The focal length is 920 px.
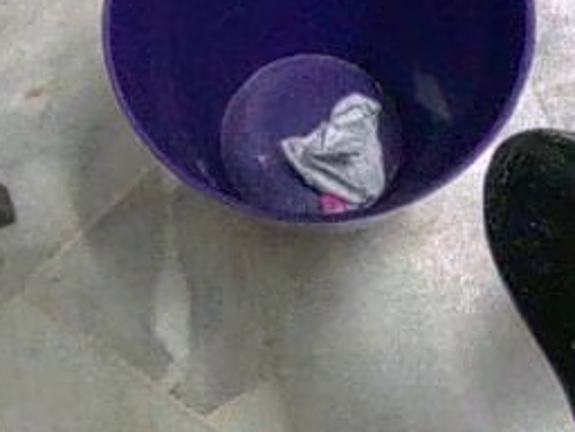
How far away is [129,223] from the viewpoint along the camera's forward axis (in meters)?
0.807

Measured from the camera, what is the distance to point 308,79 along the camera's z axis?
816 mm

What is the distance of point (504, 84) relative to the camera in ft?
1.903

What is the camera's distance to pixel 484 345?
785 millimetres

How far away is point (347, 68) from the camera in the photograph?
0.815 metres

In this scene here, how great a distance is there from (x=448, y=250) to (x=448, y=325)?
0.199 feet

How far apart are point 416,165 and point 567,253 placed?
24.92 inches

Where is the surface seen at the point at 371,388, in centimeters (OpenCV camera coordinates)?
(6.5, 13.7, 78.2)

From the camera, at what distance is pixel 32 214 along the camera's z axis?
2.659 feet

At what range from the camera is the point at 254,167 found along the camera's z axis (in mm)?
800

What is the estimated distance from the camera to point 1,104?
0.828 m

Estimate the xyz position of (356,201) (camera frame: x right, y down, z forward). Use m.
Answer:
(0.055, -0.013, 0.781)

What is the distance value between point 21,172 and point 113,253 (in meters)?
0.116

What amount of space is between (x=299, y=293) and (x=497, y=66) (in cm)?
28.2

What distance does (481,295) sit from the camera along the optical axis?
793mm

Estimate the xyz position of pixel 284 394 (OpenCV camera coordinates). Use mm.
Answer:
(-6, 145, 783)
